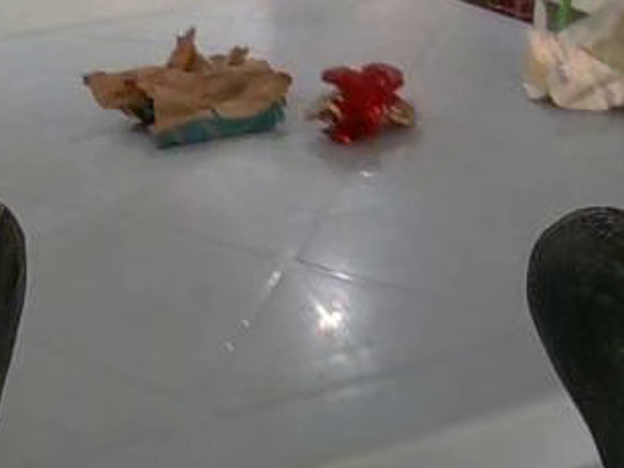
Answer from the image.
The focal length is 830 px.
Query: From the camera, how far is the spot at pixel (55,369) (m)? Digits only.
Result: 0.335
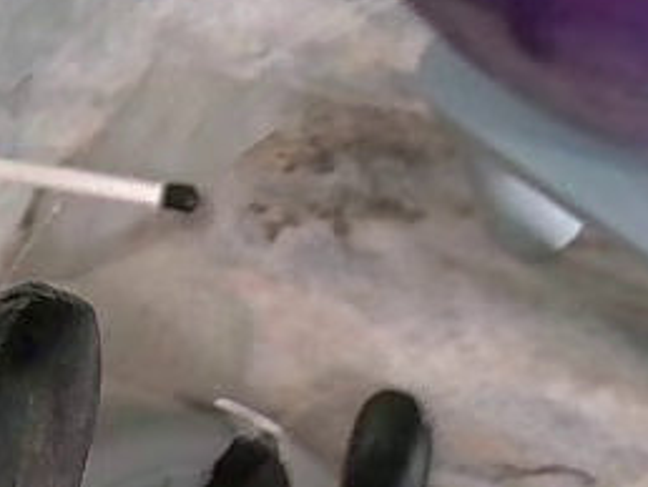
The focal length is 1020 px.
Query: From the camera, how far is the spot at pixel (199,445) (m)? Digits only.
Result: 0.444
